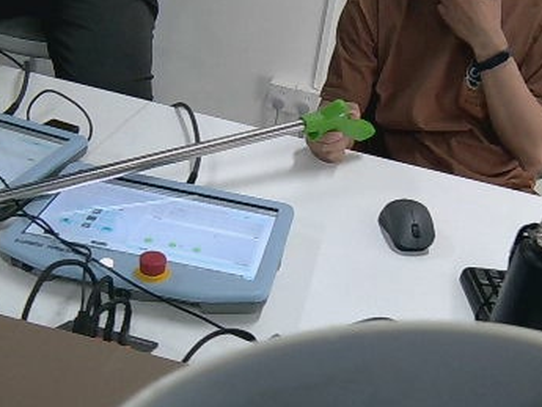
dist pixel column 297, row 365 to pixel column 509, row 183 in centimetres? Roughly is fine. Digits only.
137

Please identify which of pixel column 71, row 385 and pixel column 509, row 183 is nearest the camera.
pixel column 71, row 385

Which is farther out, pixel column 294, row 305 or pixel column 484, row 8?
pixel column 484, row 8

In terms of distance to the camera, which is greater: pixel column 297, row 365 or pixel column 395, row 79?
pixel column 395, row 79

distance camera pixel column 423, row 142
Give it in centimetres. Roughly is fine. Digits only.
143

